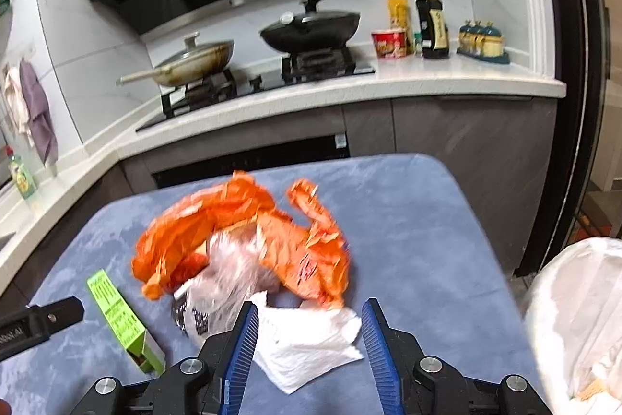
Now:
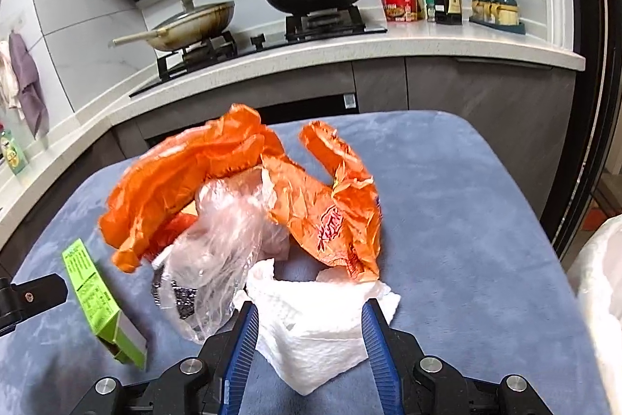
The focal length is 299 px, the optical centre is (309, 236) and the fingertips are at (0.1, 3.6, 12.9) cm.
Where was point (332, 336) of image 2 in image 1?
[306, 348]
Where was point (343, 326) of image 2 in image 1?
[315, 341]
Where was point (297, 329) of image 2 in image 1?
[281, 343]
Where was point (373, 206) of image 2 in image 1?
[340, 252]
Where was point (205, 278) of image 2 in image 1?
[216, 306]
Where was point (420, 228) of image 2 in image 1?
[386, 264]
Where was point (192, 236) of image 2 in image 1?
[206, 276]
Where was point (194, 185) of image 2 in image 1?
[205, 234]
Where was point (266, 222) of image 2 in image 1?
[261, 265]
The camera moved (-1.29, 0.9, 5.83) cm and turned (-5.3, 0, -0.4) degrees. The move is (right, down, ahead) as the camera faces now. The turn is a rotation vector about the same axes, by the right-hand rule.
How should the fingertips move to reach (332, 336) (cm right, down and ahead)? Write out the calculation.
In image 1: (306, 348)
Lens distortion: small
With the camera's turn undone = (306, 348) rotated by (5.3, 0, 0.4) degrees = (305, 317)
Parallax in x = 305 − 332 = -27 px
Pixels from centre = 305 − 309 = -4 px
Depth = (focal length × move right − pixels from centre × move ahead) ÷ parallax = (299 × (-1.29) − (-4) × 5.83) ÷ (-27) = (-385.71 − (-23.32)) ÷ (-27) = -362.39 ÷ (-27) = 13.4 cm
Right of the camera ≈ 1.1 cm
Down from the camera ≈ 4.7 cm
Offset = (right, down, depth) − fingertips = (1.1, 4.7, 13.4) − (0.1, 3.6, 12.9) = (1.0, 1.1, 0.5) cm
Is that point where the fingertips would close? maybe
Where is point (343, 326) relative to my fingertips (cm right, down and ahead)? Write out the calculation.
In image 1: (315, 341)
Lens distortion: small
With the camera's turn undone = (315, 341) rotated by (5.3, 0, 0.4) degrees = (314, 311)
Parallax in x = 314 − 343 = -29 px
Pixels from centre = 314 − 309 = 5 px
Depth = (focal length × move right − pixels from centre × move ahead) ÷ parallax = (299 × (-1.29) − 5 × 5.83) ÷ (-29) = (-385.71 − 29.15) ÷ (-29) = -414.86 ÷ (-29) = 14.3 cm
Right of the camera = (x − centre x) × depth ÷ focal length = (343 − 309) × 14.3 ÷ 299 = 1.6 cm
Down from the camera = (y − centre y) × depth ÷ focal length = (326 − 236) × 14.3 ÷ 299 = 4.3 cm
Offset = (right, down, depth) − fingertips = (1.6, 4.3, 14.3) − (0.1, 3.6, 12.9) = (1.5, 0.7, 1.4) cm
Is that point where the fingertips would close? maybe
